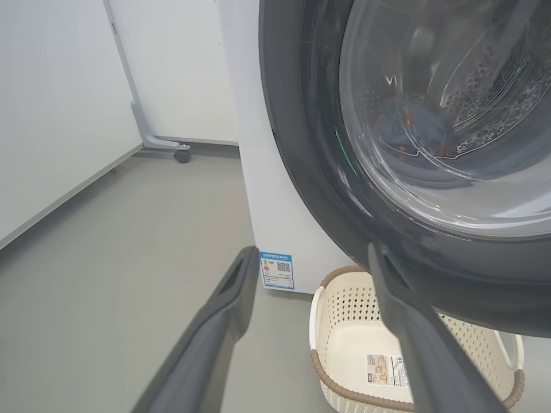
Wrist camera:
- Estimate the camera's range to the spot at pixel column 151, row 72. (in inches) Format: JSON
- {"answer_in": 40.4}
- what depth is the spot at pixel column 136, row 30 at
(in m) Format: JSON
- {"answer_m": 0.953}
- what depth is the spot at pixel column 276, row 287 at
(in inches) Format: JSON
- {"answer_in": 21.5}
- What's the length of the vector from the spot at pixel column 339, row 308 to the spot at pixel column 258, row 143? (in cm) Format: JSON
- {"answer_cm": 33.4}
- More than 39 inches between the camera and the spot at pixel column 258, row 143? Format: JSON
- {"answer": false}
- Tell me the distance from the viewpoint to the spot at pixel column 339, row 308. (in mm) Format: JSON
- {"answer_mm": 508}
